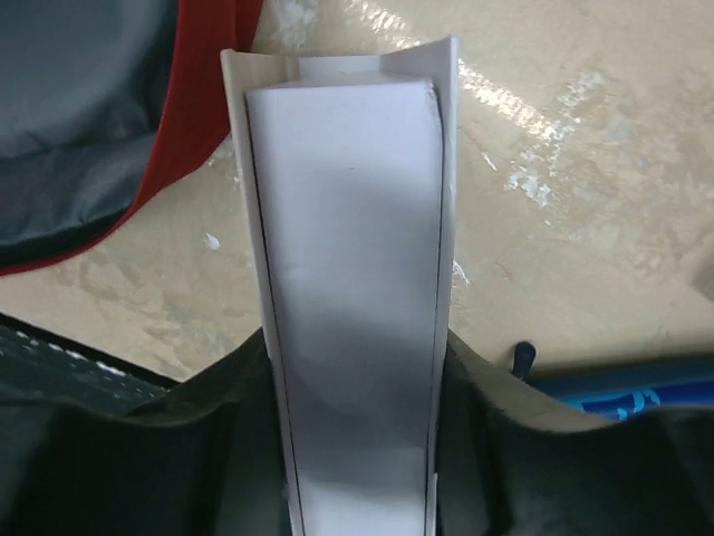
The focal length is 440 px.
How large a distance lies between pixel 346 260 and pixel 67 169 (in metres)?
0.172

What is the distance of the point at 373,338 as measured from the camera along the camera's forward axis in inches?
4.03

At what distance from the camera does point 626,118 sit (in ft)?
0.789

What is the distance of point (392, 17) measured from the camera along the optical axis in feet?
0.709

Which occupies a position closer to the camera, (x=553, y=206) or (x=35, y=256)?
(x=35, y=256)

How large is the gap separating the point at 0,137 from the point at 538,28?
0.268 m

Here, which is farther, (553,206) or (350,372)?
(553,206)

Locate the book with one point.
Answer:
(348, 212)

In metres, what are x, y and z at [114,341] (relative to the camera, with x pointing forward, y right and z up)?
(0.287, -0.166, -0.044)

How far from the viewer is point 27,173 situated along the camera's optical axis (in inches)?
7.93

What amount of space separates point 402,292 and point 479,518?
4.6cm

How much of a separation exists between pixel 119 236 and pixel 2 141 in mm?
71

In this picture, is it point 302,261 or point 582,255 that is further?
point 582,255

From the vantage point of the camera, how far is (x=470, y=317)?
289 mm

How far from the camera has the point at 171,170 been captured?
175mm

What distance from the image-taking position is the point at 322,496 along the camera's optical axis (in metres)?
0.121

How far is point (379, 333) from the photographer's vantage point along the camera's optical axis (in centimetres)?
10.2

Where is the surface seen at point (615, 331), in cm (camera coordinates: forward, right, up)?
(29.7, 17.0, -3.8)
